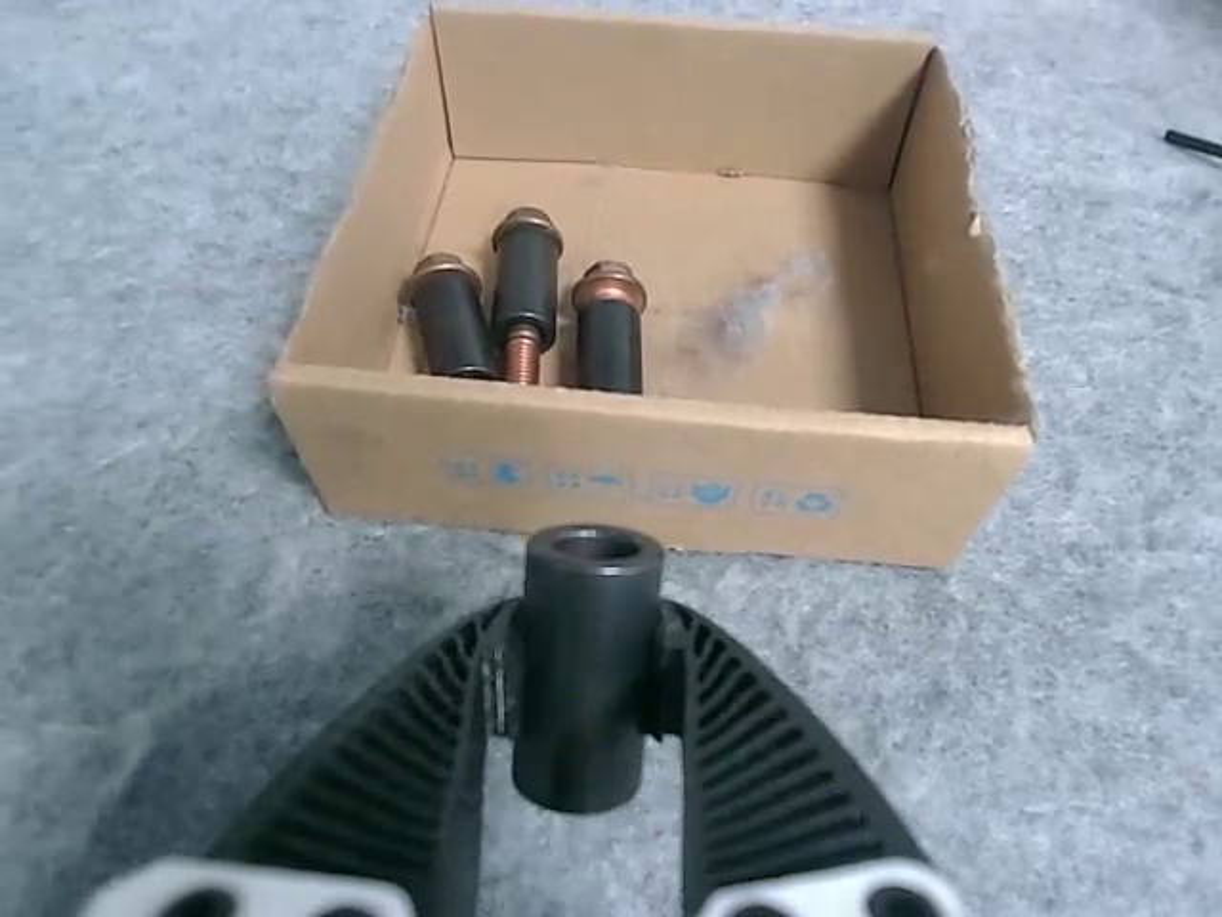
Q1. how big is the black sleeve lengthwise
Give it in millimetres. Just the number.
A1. 40

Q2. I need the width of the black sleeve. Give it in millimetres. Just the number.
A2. 19

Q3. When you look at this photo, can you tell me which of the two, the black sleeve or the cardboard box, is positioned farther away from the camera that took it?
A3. cardboard box

